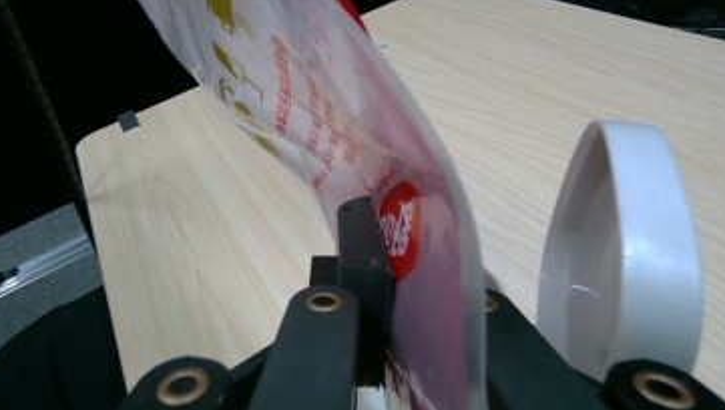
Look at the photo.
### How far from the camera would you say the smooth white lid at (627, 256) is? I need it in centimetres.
7.8 centimetres or so.

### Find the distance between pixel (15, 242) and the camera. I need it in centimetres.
Roughly 130.4 centimetres.

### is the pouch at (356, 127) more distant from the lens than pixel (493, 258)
no

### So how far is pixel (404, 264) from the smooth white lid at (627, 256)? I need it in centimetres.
Straight line: 3.9 centimetres.

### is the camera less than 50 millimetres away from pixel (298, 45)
no

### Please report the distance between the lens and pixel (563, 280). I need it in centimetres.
Pixel (563, 280) sits about 15.1 centimetres away.

